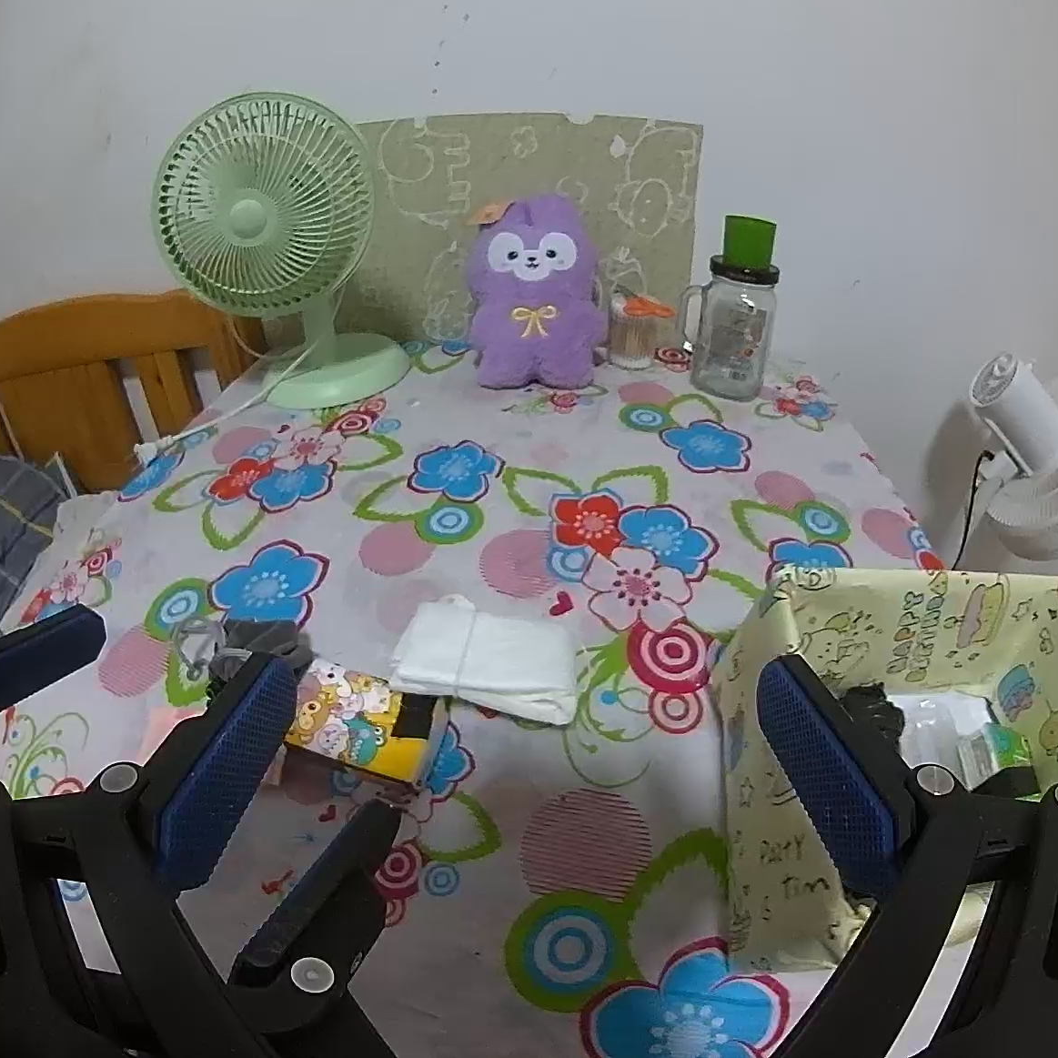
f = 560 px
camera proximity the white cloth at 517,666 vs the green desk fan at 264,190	the white cloth
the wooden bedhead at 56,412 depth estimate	29 in
